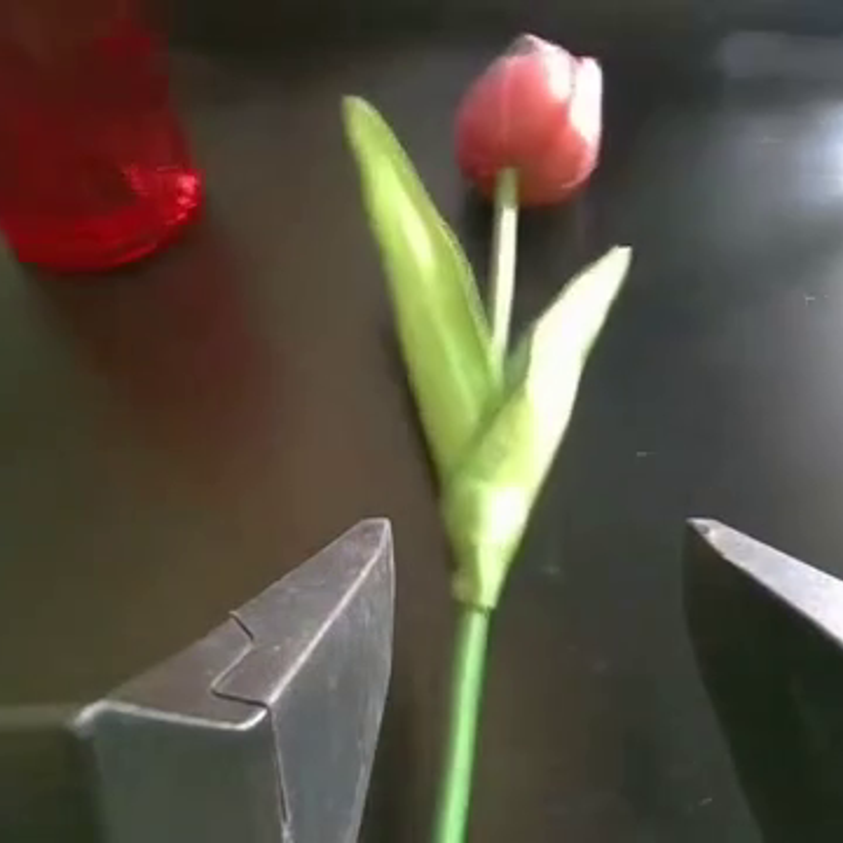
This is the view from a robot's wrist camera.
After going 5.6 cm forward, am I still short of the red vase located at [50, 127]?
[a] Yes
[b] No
a
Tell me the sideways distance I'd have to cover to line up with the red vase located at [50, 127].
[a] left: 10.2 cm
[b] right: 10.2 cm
a
